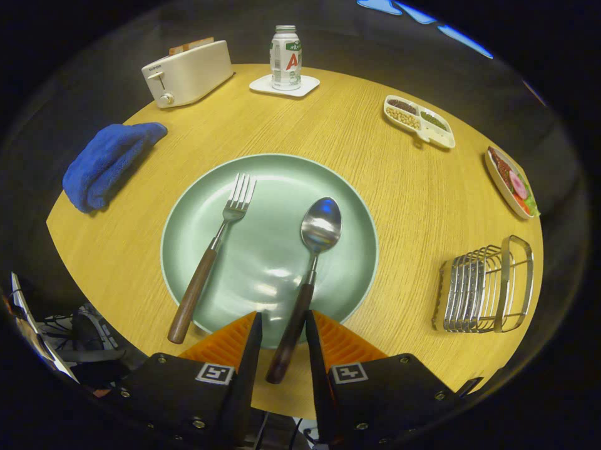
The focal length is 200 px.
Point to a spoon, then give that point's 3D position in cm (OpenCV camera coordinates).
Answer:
(315, 250), at (1.4, 2.6, 18.6)

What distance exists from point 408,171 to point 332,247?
17.7 cm

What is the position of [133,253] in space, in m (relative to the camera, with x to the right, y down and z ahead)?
(-0.194, 0.036, 0.180)

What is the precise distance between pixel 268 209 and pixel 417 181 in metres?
0.204

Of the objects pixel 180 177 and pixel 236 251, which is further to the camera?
pixel 180 177

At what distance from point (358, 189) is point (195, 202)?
0.603 feet

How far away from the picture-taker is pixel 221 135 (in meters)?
0.271

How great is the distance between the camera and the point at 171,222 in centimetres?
17.4

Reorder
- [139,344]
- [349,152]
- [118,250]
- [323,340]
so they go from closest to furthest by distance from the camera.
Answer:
[323,340] → [139,344] → [118,250] → [349,152]

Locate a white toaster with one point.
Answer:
(188,74)

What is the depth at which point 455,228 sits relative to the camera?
216 mm

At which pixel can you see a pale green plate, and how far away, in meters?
(349,225), 0.198 meters

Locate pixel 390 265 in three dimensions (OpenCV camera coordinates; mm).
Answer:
(93, 46, 193)

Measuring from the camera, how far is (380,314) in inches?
6.67

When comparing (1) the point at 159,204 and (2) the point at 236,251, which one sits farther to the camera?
(1) the point at 159,204

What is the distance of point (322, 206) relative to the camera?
0.670 ft

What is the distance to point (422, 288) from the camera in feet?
0.597

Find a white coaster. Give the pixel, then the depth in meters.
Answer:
[308, 85], 0.347 meters

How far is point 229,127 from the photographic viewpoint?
28.1cm

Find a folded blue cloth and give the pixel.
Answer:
(105, 162)

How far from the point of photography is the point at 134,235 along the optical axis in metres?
0.190

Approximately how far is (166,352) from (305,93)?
511mm

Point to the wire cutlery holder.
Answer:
[484,287]
